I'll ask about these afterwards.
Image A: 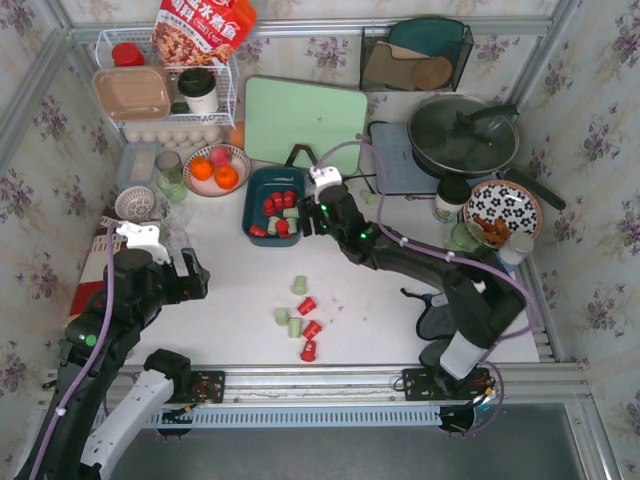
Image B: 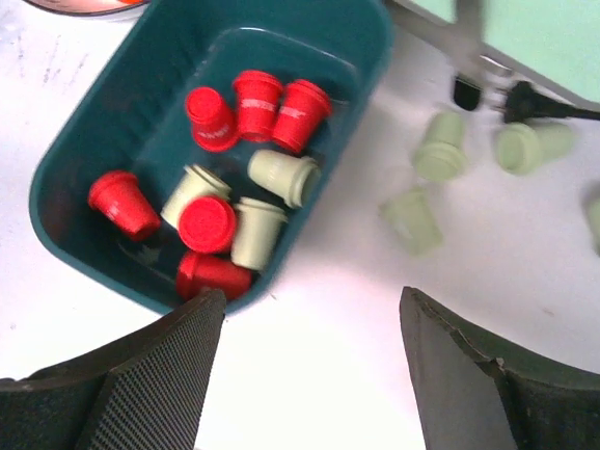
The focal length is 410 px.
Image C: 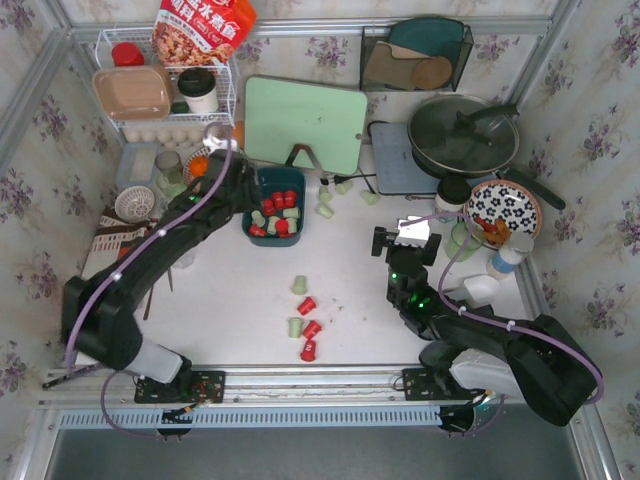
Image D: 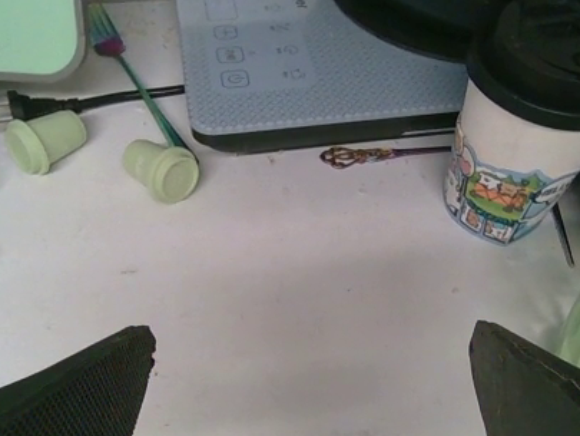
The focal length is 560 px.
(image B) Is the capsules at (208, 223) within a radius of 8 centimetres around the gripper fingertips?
No.

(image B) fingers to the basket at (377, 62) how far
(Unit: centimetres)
About 18.6 centimetres from the basket at (377, 62).

